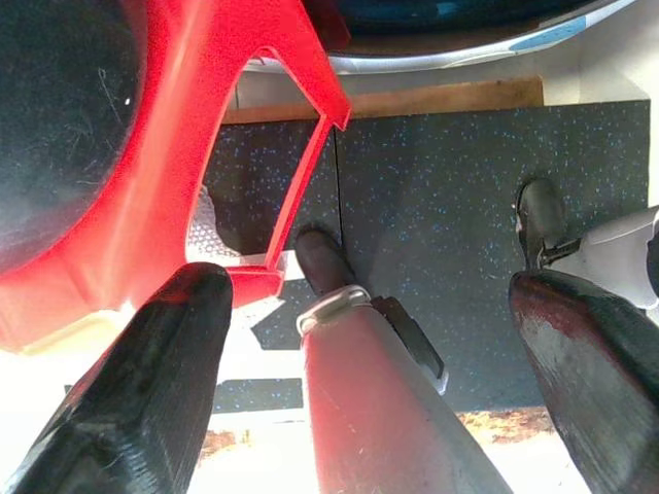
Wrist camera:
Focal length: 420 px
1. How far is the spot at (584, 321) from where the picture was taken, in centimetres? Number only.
7.2
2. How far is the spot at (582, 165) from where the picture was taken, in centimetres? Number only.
65.0
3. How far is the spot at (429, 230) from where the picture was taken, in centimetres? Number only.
65.9
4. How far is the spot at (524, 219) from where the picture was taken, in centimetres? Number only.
64.5
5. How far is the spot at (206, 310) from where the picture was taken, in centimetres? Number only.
7.9
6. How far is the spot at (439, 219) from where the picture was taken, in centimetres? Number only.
65.7
